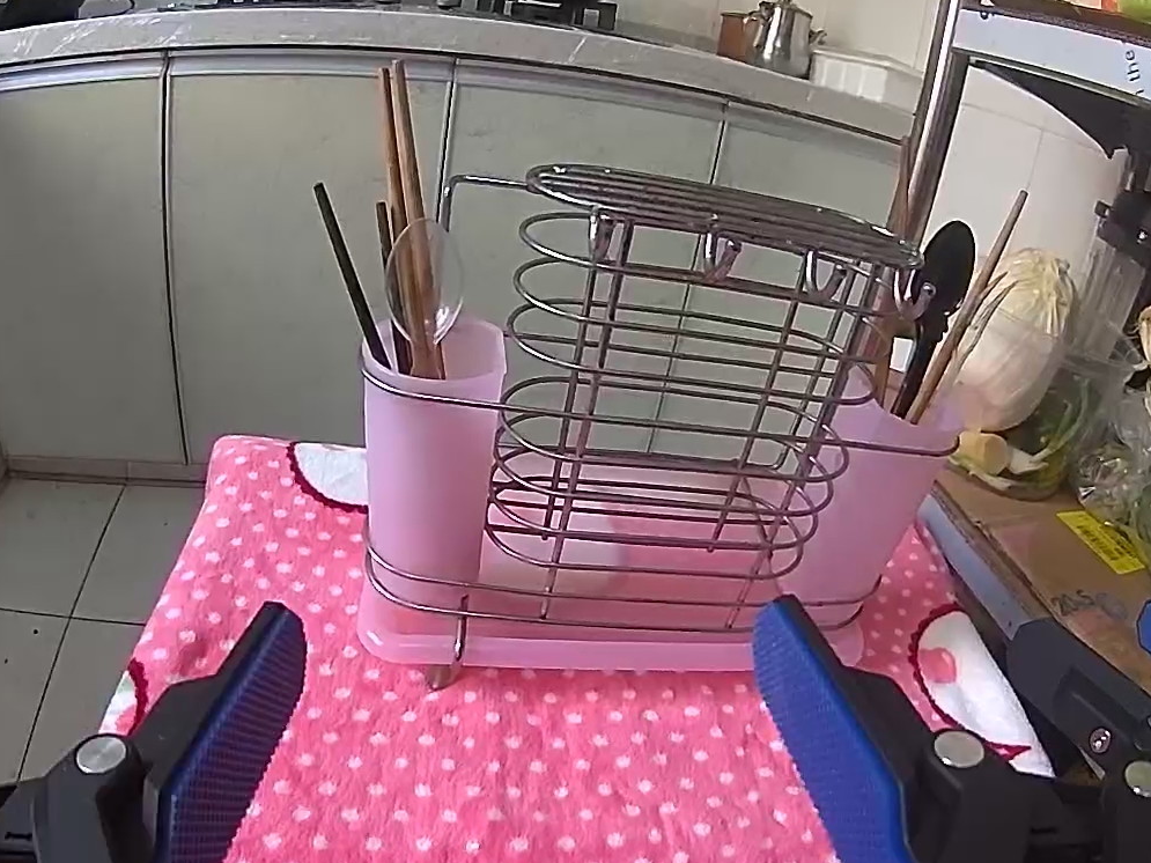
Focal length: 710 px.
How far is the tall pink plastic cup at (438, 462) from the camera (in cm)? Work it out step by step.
Physical span ≈ 5.3 cm
Endpoints: (367, 462), (492, 462)
Apparent span = 492 - 367 = 125 px
Distance = focal length * physical span / apparent span = 710 * 5.3 / 125 = 30.1 cm
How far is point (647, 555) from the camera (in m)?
0.387
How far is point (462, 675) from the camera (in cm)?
34.7
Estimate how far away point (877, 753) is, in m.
0.076
